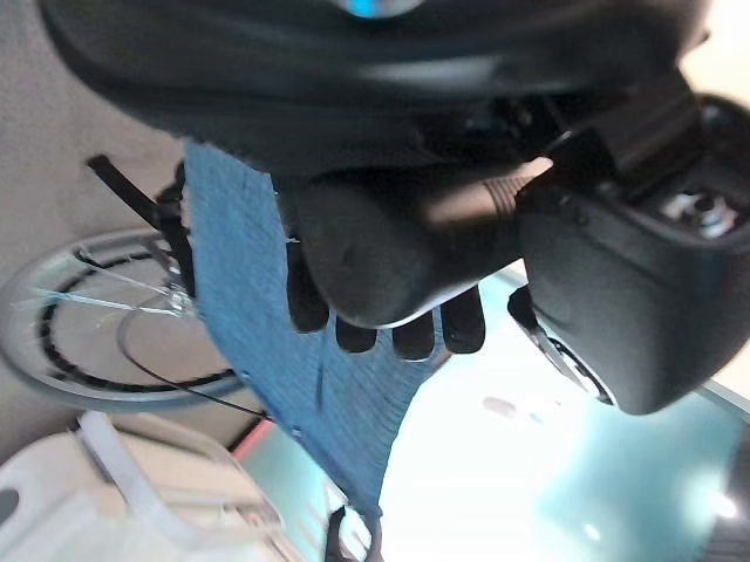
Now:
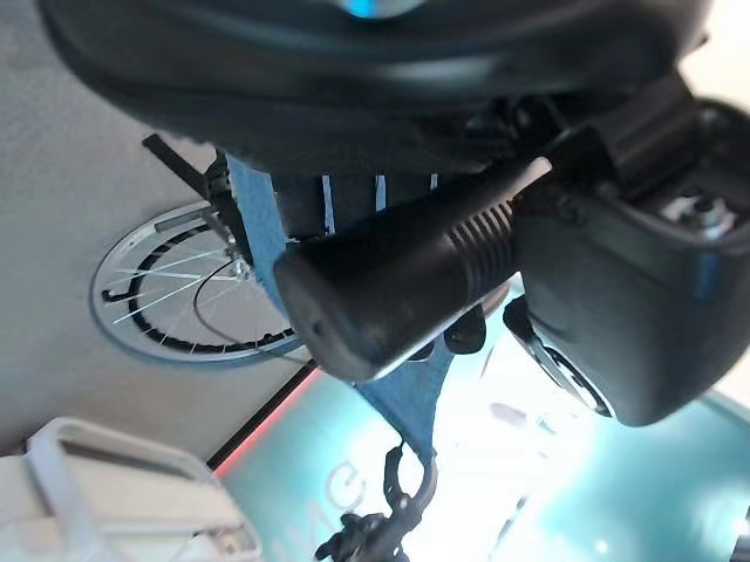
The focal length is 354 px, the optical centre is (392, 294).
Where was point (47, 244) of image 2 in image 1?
out of view
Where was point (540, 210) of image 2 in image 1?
on the gripper
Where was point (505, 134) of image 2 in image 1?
on the gripper
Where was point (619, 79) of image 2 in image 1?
on the gripper
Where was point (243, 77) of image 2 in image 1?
on the gripper
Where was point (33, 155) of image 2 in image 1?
out of view
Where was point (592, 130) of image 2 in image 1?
on the gripper
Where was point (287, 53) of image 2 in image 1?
on the gripper
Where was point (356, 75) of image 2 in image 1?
on the gripper
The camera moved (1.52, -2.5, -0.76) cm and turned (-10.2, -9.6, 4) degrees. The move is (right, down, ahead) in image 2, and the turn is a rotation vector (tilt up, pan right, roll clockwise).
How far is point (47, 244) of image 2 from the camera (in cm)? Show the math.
Match in image 1: out of view, so can't triangulate
Estimated depth ≈ 65.6 cm
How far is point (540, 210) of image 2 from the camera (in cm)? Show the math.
Match in image 1: it moves with the camera, so can't triangulate
Estimated depth ≈ 6.2 cm
